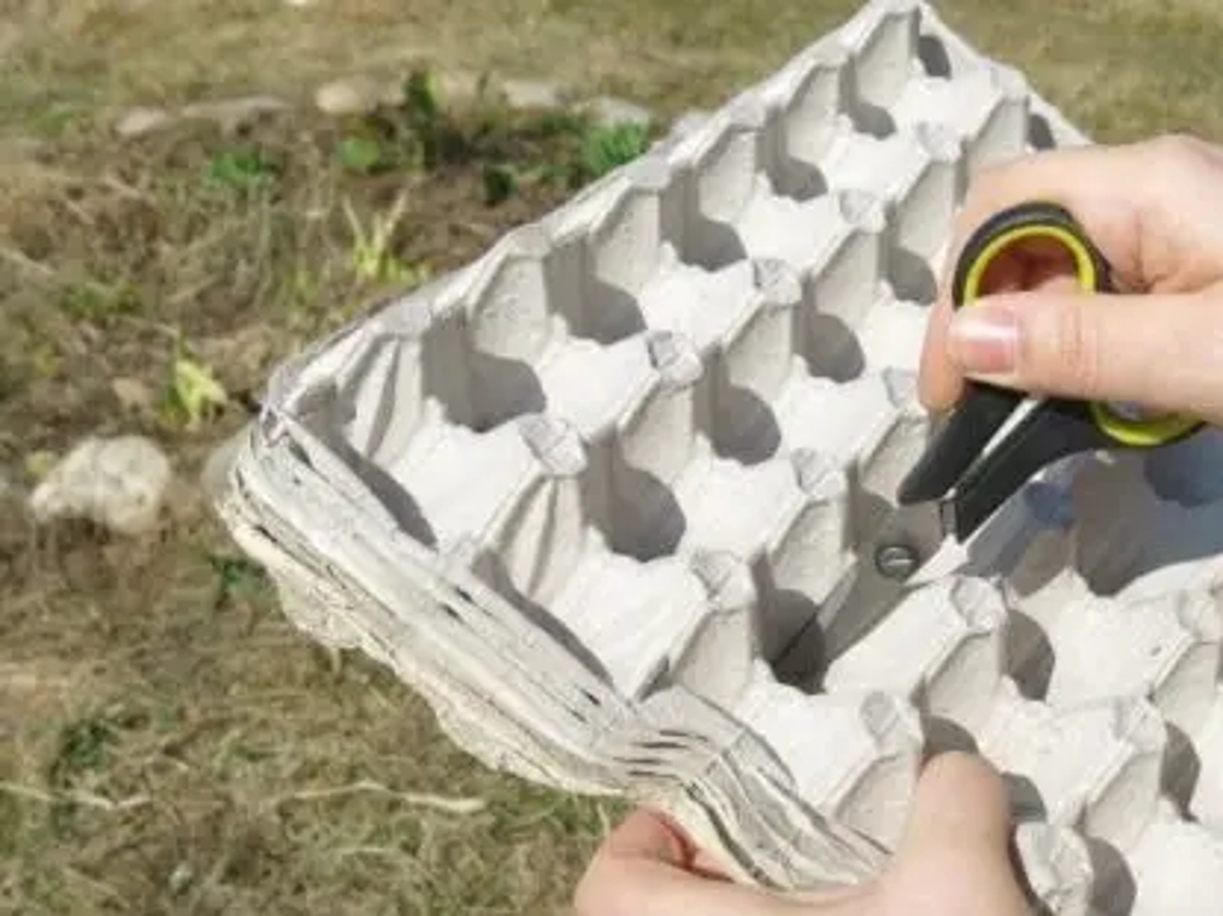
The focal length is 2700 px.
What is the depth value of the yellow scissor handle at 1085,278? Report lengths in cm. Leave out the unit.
72.4
